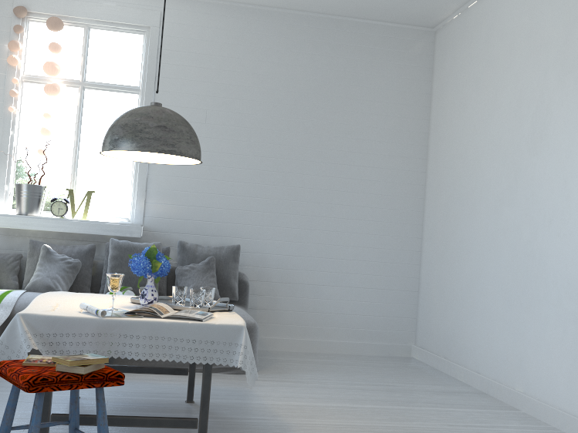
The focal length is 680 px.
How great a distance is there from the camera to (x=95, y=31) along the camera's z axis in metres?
7.12

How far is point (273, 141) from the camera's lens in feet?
24.2

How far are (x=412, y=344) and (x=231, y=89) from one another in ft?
11.2

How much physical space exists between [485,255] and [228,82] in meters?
3.20

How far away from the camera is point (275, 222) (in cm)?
735

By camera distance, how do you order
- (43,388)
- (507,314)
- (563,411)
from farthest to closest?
(507,314) → (563,411) → (43,388)

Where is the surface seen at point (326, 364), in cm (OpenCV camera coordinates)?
(36, 144, 669)

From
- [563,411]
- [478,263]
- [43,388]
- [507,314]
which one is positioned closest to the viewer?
[43,388]

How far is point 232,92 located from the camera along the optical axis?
7.30 m

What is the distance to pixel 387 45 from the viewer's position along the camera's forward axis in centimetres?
763

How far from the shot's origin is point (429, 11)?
718cm

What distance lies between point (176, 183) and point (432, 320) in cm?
303

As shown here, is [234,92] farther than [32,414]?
Yes

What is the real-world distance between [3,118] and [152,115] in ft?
12.2

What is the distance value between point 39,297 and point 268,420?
1.63m

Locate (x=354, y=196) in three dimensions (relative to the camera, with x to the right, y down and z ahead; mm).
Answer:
(719, -216, 7518)

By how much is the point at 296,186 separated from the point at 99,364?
4709mm

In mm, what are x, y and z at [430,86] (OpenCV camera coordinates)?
(1587, -1462, 7704)

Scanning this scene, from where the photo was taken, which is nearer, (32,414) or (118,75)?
(32,414)

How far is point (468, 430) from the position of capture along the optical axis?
4573mm

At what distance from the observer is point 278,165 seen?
7.37 meters

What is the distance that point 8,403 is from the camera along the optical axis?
289 cm

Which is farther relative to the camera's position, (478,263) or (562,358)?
(478,263)
